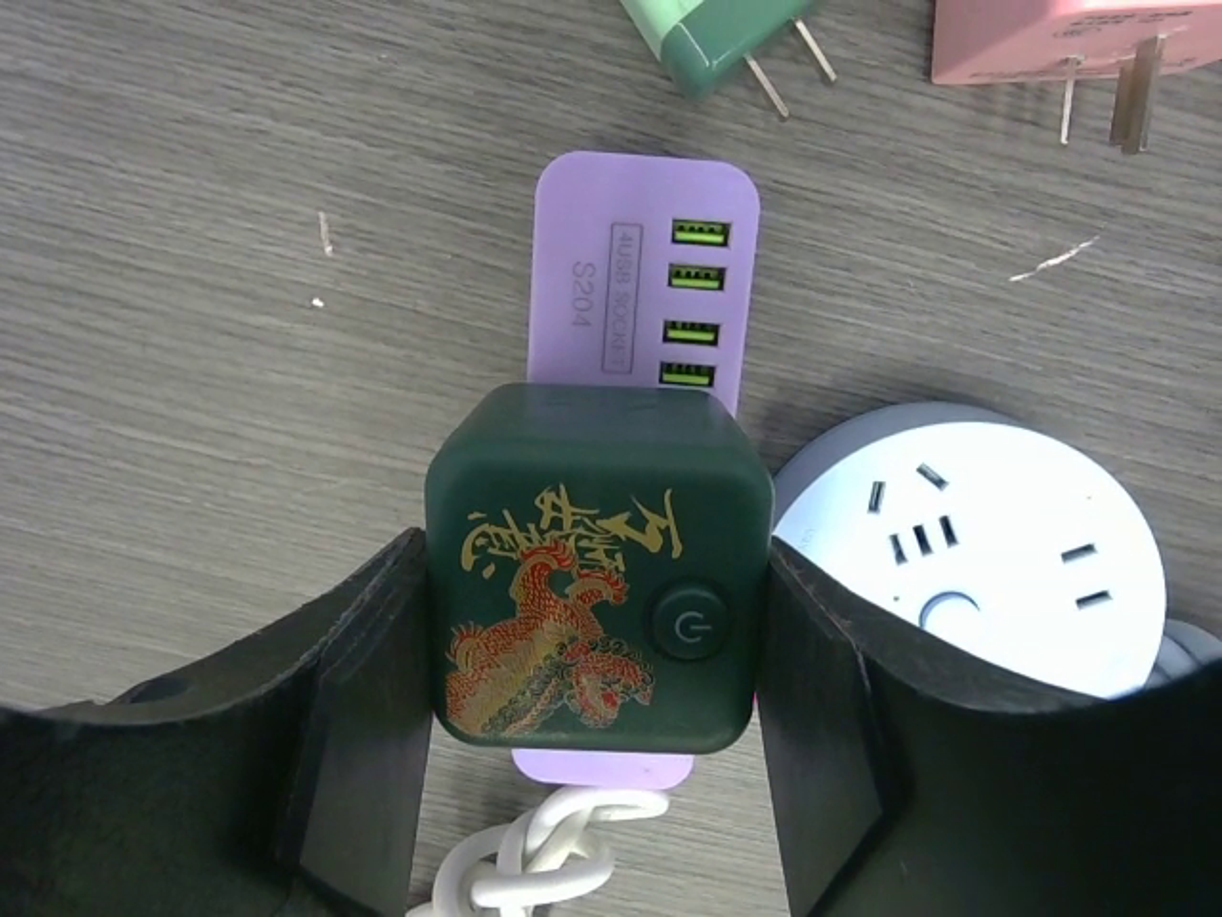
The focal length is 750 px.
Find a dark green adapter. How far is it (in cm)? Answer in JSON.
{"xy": [600, 516], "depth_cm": 11.6}
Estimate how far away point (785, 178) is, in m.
0.183
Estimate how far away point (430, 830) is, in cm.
24.2
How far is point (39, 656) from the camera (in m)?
0.227
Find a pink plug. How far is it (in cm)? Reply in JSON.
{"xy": [1127, 42], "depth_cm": 14.4}
